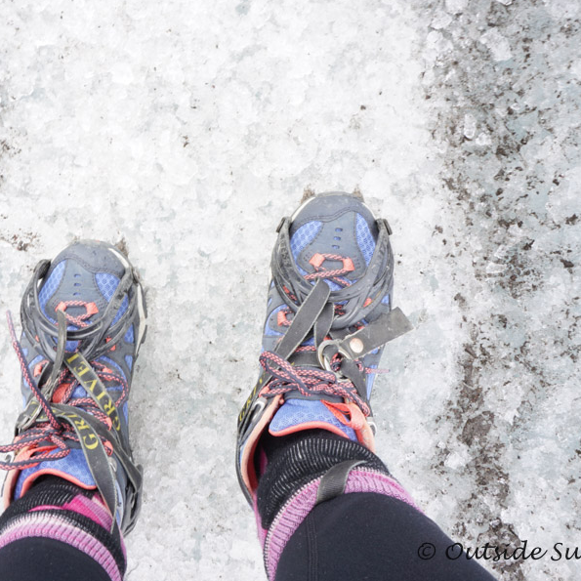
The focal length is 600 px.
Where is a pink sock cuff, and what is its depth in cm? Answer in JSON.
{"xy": [308, 504], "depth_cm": 38.6}
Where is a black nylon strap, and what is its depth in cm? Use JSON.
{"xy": [304, 320], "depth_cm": 49.4}
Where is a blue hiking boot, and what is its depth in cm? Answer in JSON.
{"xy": [321, 328], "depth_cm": 50.1}
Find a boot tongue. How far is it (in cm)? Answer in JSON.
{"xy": [307, 419], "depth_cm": 46.2}
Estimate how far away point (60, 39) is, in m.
0.544
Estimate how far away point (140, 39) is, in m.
0.542
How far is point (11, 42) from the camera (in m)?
0.545
